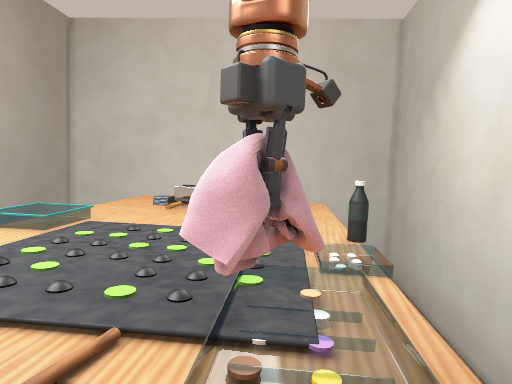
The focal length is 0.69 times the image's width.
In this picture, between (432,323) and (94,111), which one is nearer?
(432,323)

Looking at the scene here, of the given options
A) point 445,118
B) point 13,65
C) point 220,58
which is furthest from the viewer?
point 220,58

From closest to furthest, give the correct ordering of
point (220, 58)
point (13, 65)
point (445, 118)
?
point (445, 118) → point (13, 65) → point (220, 58)

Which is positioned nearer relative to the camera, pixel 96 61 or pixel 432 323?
pixel 432 323

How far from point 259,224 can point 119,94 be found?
3633 mm

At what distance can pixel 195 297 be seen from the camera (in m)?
0.67

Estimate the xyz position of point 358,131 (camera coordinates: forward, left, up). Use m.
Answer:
(3.360, -0.963, 0.568)

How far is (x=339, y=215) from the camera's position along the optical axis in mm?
3436

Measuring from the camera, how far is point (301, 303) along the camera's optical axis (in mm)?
656

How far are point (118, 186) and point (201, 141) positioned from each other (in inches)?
38.20

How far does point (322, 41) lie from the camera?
10.922ft

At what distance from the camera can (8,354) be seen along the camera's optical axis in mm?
480

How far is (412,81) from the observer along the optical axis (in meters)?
2.92

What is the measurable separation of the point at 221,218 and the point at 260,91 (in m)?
0.12

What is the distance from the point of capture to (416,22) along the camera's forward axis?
2894 mm

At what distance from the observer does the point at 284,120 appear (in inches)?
13.78

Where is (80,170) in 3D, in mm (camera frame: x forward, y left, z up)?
(3646, 1789, 219)

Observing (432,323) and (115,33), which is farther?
(115,33)

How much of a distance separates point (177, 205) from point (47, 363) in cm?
161.4

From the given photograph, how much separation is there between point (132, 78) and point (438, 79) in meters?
2.71

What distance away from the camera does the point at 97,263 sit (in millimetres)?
852

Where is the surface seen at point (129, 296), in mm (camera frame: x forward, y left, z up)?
(653, 231, -191)

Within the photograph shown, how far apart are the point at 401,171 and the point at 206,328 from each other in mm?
2909
